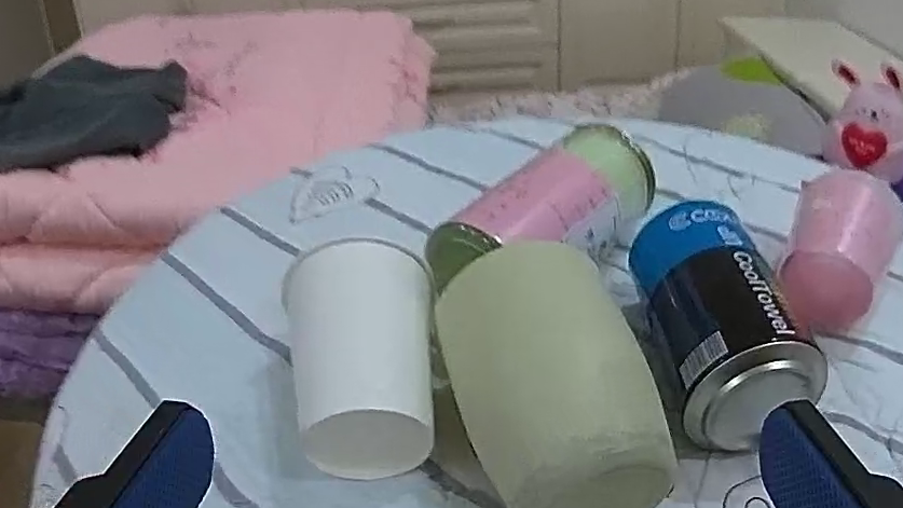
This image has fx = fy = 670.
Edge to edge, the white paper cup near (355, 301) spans 0.06 metres.
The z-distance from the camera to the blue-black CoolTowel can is 0.24 metres.
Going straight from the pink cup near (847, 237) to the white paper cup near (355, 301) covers 0.24 metres.
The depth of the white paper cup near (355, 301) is 0.27 metres.
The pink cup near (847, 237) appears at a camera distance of 0.30 metres.
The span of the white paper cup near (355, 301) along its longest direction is 0.10 metres.
